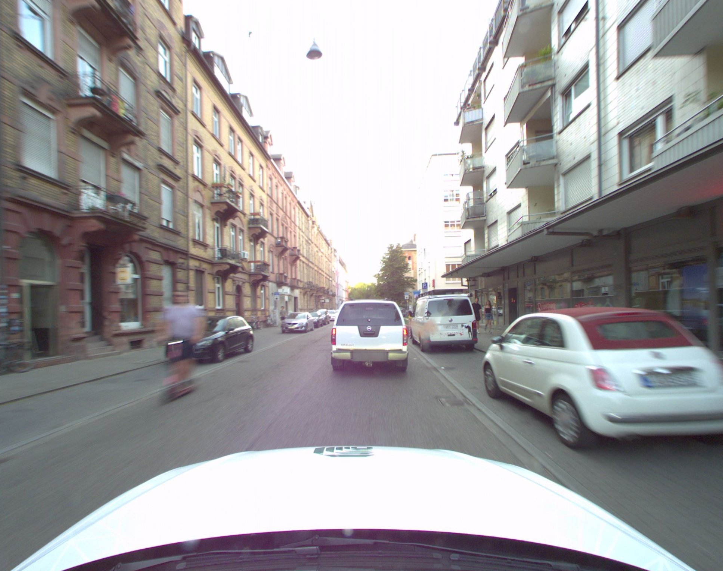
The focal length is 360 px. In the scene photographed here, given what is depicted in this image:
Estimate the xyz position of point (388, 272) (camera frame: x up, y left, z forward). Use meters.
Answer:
(1.98, -4.23, 60.34)

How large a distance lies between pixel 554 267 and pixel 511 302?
15.7ft

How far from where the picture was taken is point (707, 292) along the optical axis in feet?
26.3

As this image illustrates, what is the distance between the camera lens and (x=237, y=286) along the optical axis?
1005 inches

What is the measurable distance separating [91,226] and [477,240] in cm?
2032

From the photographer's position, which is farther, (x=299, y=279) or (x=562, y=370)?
(x=299, y=279)

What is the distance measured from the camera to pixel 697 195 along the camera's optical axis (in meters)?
7.86

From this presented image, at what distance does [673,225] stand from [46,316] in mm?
17336

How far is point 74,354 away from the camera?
10412 millimetres

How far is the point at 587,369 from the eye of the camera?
12.9 feet

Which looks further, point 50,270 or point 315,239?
point 315,239

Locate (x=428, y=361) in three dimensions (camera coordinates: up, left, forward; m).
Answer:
(-2.21, -1.91, 10.58)

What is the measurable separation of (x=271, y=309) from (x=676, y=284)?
93.8 ft

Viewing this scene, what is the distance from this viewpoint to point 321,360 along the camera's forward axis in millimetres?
10486

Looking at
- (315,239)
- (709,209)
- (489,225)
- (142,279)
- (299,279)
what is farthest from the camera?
(315,239)

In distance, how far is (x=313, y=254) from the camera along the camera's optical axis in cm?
5952

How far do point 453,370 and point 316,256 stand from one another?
54832 mm

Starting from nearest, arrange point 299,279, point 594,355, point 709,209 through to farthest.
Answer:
point 594,355, point 709,209, point 299,279

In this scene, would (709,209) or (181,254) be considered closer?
(709,209)

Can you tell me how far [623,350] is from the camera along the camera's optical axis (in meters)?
3.95

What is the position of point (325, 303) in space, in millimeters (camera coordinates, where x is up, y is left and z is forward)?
(-3560, 7576, 72117)

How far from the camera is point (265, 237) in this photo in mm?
29554

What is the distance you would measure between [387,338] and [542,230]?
6.46m
